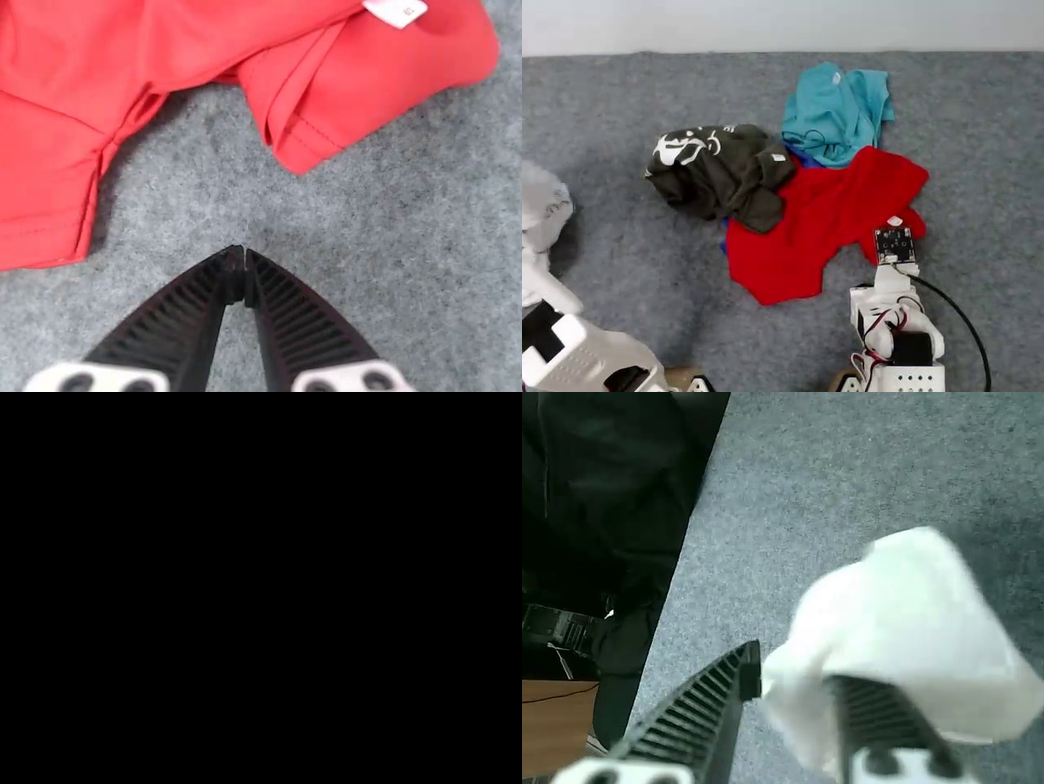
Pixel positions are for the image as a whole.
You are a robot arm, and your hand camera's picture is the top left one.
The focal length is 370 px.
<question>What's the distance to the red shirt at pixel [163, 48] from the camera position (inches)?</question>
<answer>4.9 in</answer>
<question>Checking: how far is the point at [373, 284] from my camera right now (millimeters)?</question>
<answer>138 mm</answer>
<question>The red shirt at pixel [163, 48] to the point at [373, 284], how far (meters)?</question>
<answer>0.112 m</answer>
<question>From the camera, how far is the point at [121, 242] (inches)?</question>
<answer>5.4 in</answer>
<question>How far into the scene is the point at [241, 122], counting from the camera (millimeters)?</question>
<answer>143 mm</answer>
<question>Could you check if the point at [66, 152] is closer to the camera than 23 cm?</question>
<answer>yes</answer>
